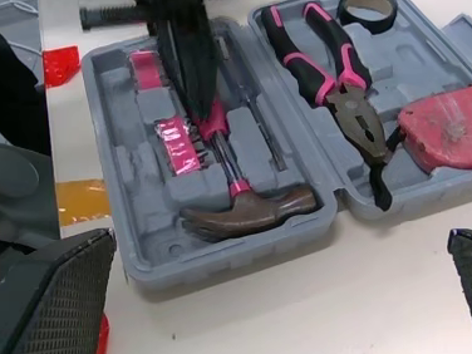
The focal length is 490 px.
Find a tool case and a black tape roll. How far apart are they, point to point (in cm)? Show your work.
Tool case: at (417, 62), depth ≈ 33.2 cm
Black tape roll: at (378, 0), depth ≈ 37.2 cm
Gap in the image plane ≈ 6.0 cm
Depth gap = 37.2 - 33.2 = 4.0 cm
Total distance = √(gap in the image plane² + depth gap²) = √(6.0² + 4.0²) = 7.2 cm
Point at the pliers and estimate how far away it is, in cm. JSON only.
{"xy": [342, 93], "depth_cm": 32.1}
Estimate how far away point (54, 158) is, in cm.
33.1
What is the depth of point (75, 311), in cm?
8.0
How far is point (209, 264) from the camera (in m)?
0.250
